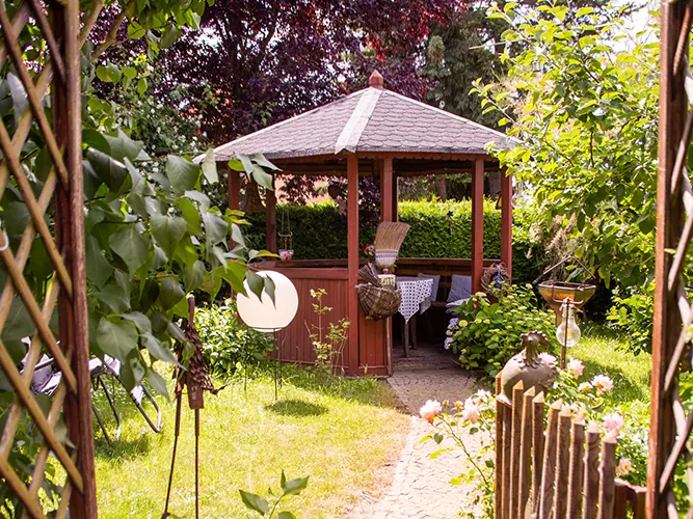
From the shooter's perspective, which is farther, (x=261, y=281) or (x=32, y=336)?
(x=261, y=281)

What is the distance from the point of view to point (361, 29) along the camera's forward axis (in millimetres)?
12154

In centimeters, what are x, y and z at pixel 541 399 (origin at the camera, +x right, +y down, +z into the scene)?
(75, 54, 253)

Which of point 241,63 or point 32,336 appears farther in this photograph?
point 241,63

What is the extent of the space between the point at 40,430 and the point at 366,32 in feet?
38.0

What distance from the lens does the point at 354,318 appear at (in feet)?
24.6

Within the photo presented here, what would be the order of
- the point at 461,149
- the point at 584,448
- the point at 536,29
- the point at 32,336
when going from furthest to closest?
the point at 461,149 → the point at 536,29 → the point at 584,448 → the point at 32,336

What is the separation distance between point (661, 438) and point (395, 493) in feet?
10.8

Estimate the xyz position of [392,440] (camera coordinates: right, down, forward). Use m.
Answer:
(0.37, 1.48, 5.34)

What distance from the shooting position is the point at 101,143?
132cm

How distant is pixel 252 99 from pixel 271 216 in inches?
106

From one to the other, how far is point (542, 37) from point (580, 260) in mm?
1755

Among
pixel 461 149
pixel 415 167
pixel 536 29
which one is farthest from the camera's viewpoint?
pixel 415 167

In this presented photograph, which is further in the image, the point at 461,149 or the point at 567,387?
the point at 461,149

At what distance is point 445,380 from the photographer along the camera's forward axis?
7333mm

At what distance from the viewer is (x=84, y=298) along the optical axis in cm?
126

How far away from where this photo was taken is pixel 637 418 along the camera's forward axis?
2.80 m

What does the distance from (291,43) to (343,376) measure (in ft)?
20.7

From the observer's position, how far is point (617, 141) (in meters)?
3.13

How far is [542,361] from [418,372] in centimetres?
455

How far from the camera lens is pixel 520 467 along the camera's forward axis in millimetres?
2705

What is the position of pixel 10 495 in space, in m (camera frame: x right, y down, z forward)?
(-0.70, 0.49, 1.37)

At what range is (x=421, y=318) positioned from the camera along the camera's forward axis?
989 cm
